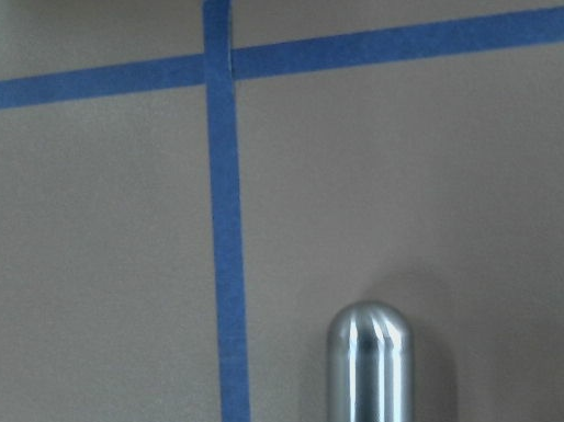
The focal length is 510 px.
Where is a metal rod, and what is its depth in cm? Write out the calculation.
Pixel: (370, 340)
Edge pixels: (328, 413), (412, 413)
Size in pixels = 412 − 328 = 84 px
Actual size ≈ 2.4 cm
Depth = focal length × actual size / size in pixels = 510 × 2.4 / 84 = 14.6 cm
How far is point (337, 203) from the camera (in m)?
0.155
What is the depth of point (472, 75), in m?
0.145
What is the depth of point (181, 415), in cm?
16.8
